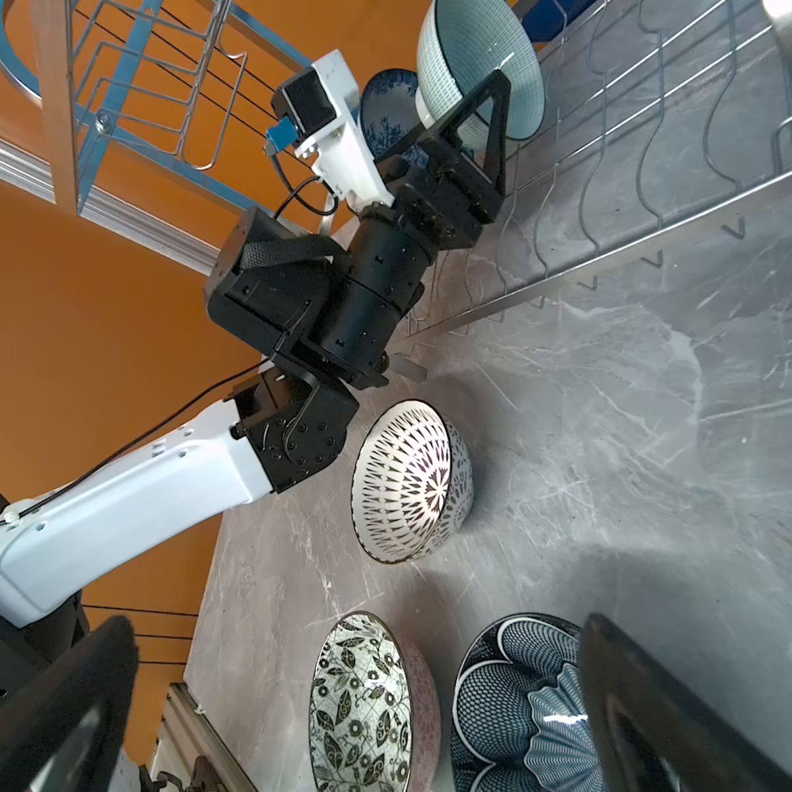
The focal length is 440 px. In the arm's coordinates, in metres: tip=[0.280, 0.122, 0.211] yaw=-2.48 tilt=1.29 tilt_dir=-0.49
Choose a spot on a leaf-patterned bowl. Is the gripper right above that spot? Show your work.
Leaf-patterned bowl: pixel (371, 699)
Going straight down, the gripper lands at: (738, 682)
Gap right in the picture ≈ -0.241 m
Gap up in the picture ≈ -0.002 m
Picture right, in the arm's axes = (cos(yaw), sin(yaw)) = (cos(-2.48), sin(-2.48)) = (-0.789, -0.614)
Picture up, in the arm's axes = (-sin(yaw), cos(yaw)) = (0.614, -0.789)
Move = gap right × picture right + gap up × picture up = -0.241 × (-0.789, -0.614) + (-0.002) × (0.614, -0.789) = (0.189, 0.150) m
Target = tip + move = (0.280, 0.122) + (0.189, 0.150) = (0.469, 0.272) m
Distance to move = √(0.189² + 0.150²) = 0.241 m
Lined up (within 0.02 m)? 0.241 ≥ 0.02, so no
